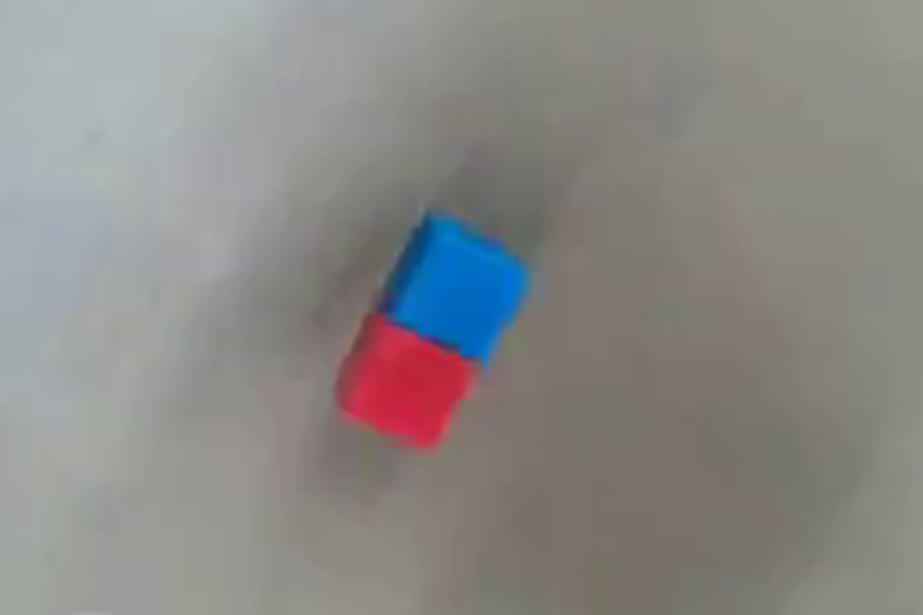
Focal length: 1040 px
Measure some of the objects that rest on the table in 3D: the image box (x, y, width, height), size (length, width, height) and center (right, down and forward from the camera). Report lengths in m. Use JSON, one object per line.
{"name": "red cube", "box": [337, 313, 139, 134], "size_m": [0.037, 0.034, 0.036], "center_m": [-0.021, 0.022, 0.350]}

